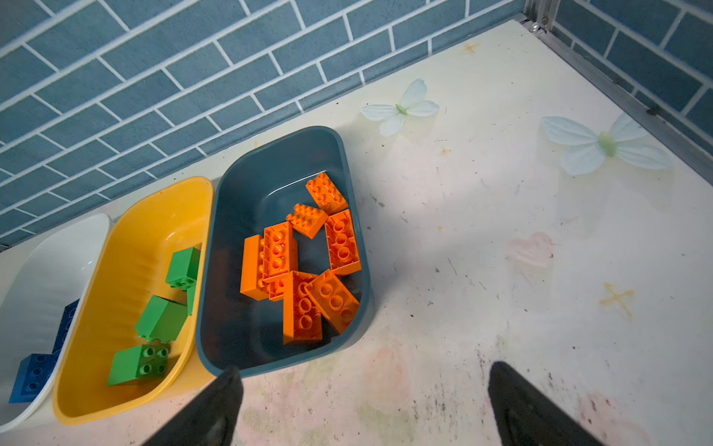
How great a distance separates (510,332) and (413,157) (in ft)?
0.695

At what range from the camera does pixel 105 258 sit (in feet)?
1.035

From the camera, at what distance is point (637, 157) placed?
246mm

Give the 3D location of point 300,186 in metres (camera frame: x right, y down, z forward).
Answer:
(-0.087, -0.061, 0.353)

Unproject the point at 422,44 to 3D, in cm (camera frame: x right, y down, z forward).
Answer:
(10.3, -30.1, 43.0)

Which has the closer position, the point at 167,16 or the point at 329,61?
the point at 167,16

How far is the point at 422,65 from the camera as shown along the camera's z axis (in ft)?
1.322

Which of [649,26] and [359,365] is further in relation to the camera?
[649,26]

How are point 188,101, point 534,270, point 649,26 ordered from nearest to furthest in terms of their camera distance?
1. point 534,270
2. point 649,26
3. point 188,101

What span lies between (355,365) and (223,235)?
0.639ft

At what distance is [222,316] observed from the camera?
247 millimetres

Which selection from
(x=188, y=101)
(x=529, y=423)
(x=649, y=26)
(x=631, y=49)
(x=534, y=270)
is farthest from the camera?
(x=188, y=101)

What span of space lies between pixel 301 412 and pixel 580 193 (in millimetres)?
330

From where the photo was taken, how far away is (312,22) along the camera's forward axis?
0.371 m

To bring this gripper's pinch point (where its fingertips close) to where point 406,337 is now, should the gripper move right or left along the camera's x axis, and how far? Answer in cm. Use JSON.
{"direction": "right", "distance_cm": 4.2}

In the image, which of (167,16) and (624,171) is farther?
(167,16)

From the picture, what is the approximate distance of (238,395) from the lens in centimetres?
9.0

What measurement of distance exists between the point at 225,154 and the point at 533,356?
1.679 ft

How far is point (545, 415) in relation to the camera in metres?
0.068

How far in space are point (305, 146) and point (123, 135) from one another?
376mm

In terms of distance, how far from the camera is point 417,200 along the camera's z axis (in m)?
0.295

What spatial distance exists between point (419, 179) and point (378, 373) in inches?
8.03

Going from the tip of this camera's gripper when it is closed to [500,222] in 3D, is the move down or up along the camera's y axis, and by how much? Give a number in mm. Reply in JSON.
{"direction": "up", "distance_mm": 60}

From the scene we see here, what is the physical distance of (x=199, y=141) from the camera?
0.482 metres

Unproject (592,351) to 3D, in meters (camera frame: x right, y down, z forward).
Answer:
(0.176, 0.085, 0.192)

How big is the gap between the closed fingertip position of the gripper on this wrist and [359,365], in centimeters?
15.4

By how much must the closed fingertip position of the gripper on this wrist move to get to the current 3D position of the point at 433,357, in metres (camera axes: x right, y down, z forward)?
(0.063, 0.051, 0.125)
